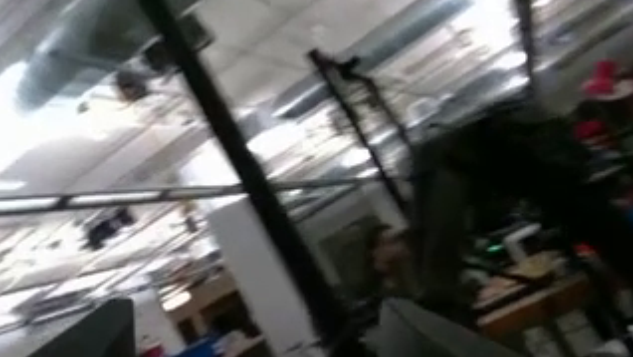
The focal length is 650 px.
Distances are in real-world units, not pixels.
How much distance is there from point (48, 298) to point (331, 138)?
8.714ft

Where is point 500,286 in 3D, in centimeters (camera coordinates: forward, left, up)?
(229.3, -60.5, -36.4)

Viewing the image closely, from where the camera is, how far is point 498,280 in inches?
94.41

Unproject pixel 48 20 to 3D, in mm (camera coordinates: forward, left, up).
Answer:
(2657, 1140, 677)

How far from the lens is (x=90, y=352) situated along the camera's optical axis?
0.079m

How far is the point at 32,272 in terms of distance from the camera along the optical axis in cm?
482.6

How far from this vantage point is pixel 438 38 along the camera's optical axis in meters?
5.426

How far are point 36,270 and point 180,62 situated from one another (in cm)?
450.9

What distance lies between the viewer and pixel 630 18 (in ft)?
16.963

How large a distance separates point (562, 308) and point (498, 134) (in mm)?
1470

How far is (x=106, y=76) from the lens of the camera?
326.5 cm

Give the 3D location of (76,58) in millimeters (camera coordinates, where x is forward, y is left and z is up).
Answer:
(2980, 1140, 574)

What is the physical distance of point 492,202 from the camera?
2.084 ft

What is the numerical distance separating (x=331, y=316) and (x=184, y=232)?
4572mm

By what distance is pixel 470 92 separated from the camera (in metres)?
5.517

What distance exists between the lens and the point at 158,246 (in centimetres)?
519.9

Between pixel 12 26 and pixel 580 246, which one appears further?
pixel 12 26

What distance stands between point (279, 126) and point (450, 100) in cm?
139.5

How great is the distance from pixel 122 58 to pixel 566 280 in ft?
7.313
